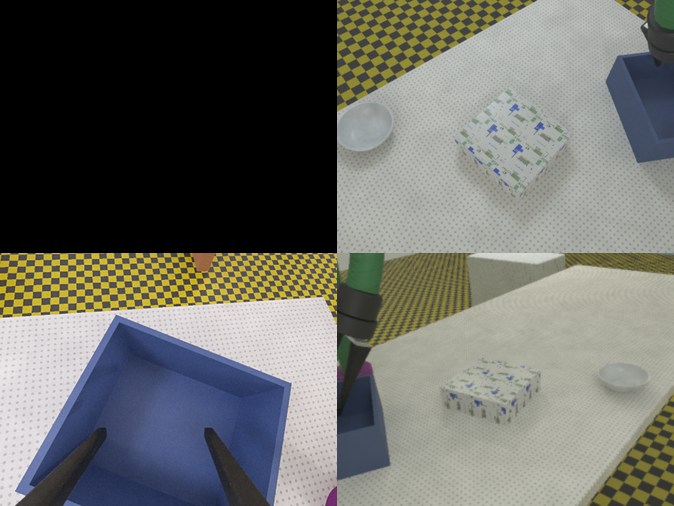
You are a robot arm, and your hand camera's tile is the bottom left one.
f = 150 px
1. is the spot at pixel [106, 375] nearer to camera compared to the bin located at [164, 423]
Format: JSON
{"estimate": true}
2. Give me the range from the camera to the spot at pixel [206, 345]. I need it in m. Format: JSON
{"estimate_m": 0.244}
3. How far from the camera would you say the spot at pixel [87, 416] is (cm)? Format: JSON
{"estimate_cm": 16.3}
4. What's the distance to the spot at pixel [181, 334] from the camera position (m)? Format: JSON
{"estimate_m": 0.245}
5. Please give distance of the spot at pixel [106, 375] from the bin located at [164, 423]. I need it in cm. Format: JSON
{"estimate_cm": 9.5}
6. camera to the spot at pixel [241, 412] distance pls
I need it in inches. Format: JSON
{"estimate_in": 8.2}
